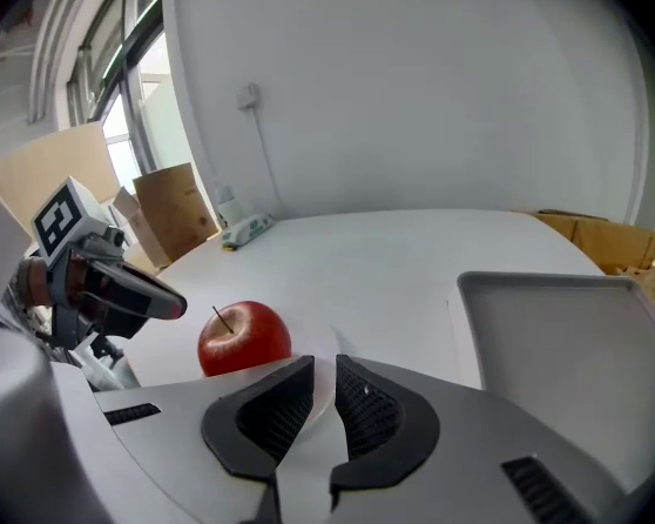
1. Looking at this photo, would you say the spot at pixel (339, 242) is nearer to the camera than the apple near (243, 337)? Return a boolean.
False
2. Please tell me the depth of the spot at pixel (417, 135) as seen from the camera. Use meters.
Roughly 0.461 m.
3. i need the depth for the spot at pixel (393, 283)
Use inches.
It's about 9.3 in away.
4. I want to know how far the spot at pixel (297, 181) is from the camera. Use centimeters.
About 64.3 cm from the camera.
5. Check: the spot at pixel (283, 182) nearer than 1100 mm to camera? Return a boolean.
True
